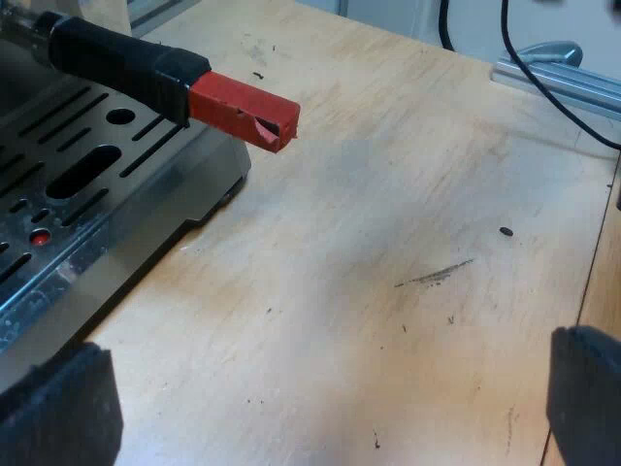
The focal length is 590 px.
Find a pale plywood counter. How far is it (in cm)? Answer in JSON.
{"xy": [389, 194], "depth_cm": 45.8}
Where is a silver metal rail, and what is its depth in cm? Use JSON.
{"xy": [558, 82], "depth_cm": 55.9}
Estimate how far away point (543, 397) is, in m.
0.343
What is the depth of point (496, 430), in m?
0.326
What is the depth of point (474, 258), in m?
0.417
